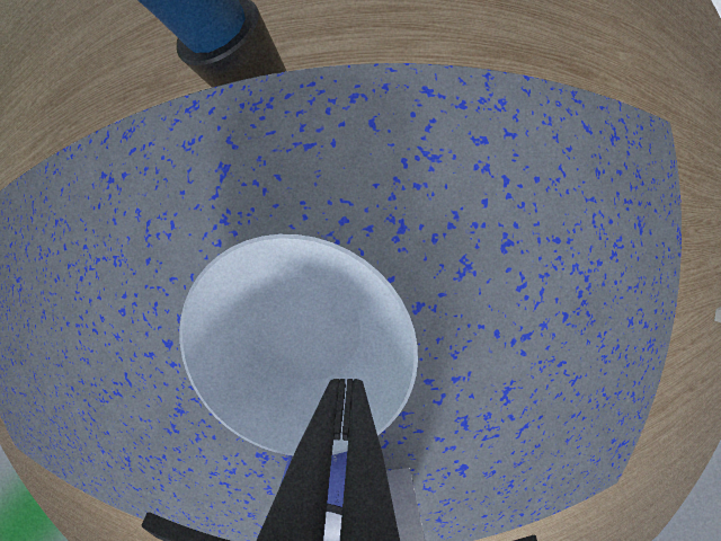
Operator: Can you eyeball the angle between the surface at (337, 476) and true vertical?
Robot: 0°
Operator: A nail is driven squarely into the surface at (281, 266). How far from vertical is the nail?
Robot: 57°
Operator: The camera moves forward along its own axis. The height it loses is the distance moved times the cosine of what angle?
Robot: 8°
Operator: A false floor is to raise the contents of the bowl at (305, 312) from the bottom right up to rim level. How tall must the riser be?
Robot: 0.06m
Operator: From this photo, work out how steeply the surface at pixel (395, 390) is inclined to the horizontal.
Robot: 69°
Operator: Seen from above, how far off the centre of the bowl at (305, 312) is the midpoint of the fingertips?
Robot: 0.05m
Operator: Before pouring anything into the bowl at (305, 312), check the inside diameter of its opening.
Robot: 0.16m
